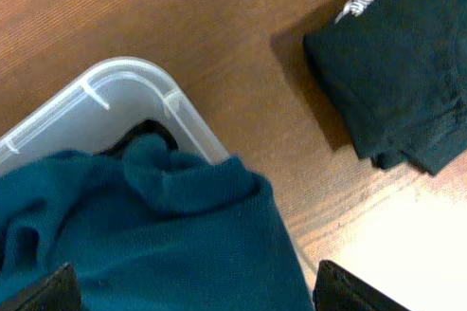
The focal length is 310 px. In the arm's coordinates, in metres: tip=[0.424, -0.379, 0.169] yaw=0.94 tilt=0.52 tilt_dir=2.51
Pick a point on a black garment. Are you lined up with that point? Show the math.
Black garment: at (404, 60)
Spot straight below the gripper: (197, 221)
Offset right in the picture ≈ 0.161 m
Offset up in the picture ≈ 0.131 m
Picture right, in the arm's axes = (cos(yaw), sin(yaw)) = (cos(0.94), sin(0.94)) = (0.590, 0.808)
Picture up, in the arm's axes = (-sin(yaw), cos(yaw)) = (-0.808, 0.590)
Move = offset right × picture right + offset up × picture up = 0.161 × (0.590, 0.808) + 0.131 × (-0.808, 0.590) = (-0.011, 0.207) m
New position = tip + move = (0.424, -0.379) + (-0.011, 0.207) = (0.413, -0.172) m
Distance to move = √((-0.011)² + 0.207²) = 0.207 m
Lined up (within 0.02 m)? 0.207 ≥ 0.02, so no
